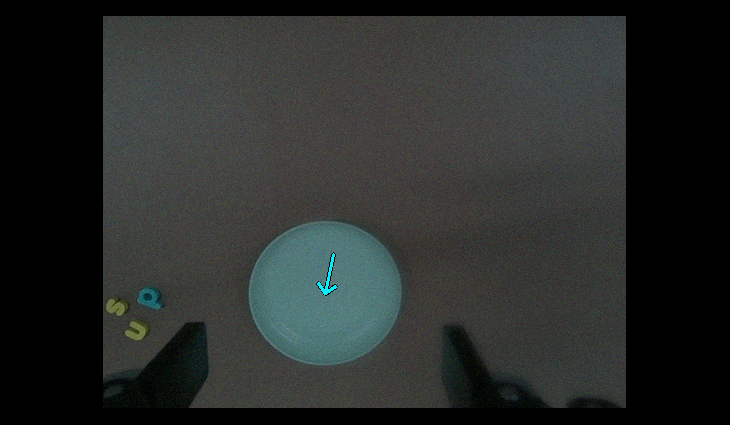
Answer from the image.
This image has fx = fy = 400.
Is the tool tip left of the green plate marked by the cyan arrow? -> no
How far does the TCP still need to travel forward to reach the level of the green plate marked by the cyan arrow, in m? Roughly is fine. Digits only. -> 0.36
